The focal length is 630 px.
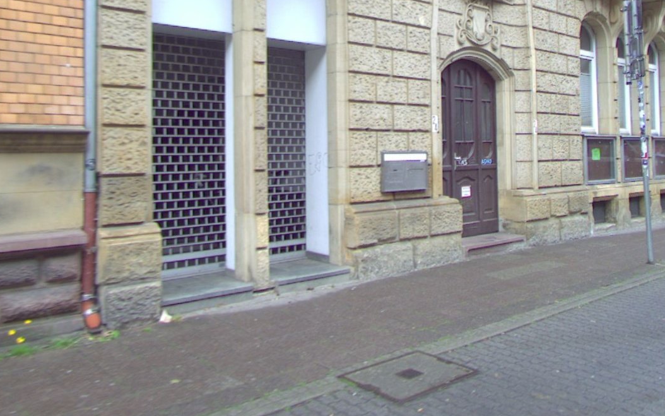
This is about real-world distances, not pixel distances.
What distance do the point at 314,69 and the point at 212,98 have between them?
1364mm

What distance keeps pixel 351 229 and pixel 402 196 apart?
36.1 inches

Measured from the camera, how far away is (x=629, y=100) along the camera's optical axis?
12.4 meters

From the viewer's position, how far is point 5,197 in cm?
459

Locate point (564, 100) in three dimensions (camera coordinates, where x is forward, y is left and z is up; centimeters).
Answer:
(1002, -370, 166)

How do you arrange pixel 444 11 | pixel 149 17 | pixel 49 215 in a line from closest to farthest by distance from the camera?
1. pixel 49 215
2. pixel 149 17
3. pixel 444 11

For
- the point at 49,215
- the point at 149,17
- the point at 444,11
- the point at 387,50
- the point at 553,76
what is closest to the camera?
the point at 49,215

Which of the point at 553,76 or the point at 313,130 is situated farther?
the point at 553,76

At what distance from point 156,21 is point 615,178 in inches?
345

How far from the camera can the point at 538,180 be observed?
9.53m

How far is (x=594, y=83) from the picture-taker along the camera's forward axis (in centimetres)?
1138

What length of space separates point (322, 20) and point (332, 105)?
3.09 ft

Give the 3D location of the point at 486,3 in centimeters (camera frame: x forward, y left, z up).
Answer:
(861, -216, 275)

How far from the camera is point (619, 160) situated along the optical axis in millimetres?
11345

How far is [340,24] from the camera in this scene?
683 centimetres

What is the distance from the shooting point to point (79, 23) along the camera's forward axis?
15.9 feet

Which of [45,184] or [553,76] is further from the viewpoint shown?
[553,76]

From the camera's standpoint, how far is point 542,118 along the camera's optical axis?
9.58 m

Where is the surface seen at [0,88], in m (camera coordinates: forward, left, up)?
(4.51, 2.47, 0.85)

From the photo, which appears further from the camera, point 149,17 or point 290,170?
point 290,170

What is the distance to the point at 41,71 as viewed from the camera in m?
4.68

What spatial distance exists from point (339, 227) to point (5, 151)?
3.54 m

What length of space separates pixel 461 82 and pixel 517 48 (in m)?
1.13
